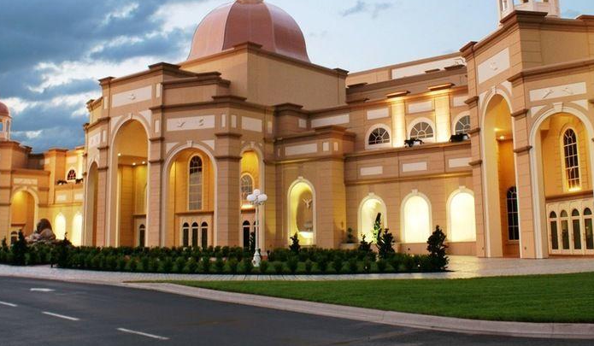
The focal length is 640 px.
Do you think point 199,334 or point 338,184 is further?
point 338,184

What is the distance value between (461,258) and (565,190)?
597cm

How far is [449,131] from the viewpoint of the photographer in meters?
40.1

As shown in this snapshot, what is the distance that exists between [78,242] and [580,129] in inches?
1824

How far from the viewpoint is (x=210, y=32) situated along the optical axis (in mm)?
48139

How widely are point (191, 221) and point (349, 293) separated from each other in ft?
90.0

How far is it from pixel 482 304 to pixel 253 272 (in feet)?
39.4

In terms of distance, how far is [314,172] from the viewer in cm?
4089

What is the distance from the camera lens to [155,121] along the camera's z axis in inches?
1655

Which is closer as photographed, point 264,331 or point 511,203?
point 264,331

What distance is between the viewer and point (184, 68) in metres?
47.7

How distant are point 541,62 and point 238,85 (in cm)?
2132

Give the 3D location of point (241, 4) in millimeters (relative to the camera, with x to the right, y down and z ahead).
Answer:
(-4293, -13012, 48801)

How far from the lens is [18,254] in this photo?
31743 millimetres

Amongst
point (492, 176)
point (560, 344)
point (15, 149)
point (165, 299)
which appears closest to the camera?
point (560, 344)

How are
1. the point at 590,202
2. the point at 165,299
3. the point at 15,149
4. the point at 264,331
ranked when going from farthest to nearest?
1. the point at 15,149
2. the point at 590,202
3. the point at 165,299
4. the point at 264,331

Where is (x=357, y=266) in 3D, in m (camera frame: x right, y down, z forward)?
(2.21, 3.41, 23.23)

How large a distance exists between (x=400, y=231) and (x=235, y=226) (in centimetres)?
1020

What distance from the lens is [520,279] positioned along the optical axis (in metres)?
18.0

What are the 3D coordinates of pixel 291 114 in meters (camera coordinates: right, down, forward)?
(-0.36, -4.05, 44.20)

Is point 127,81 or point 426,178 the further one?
point 127,81

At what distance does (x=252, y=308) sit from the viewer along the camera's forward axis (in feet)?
48.7

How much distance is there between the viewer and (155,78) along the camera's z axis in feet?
139
